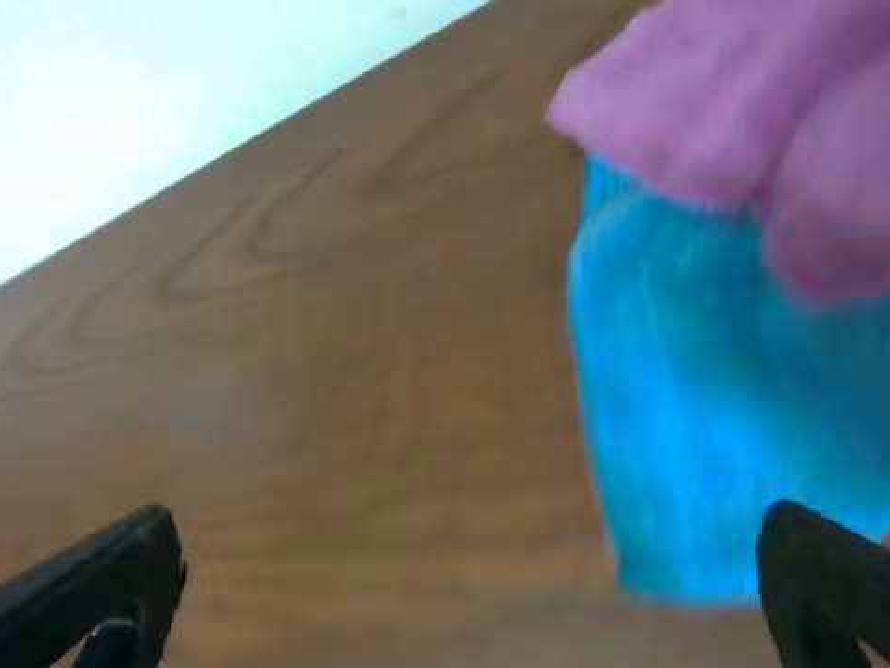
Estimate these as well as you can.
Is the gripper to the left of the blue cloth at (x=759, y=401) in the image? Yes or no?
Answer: yes
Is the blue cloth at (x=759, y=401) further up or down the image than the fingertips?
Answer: up
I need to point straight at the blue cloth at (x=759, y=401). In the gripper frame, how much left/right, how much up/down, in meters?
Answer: right 0.101m and down 0.035m
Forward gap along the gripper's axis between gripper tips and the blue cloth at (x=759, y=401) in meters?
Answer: 0.103m
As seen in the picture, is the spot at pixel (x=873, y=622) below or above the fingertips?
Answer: below
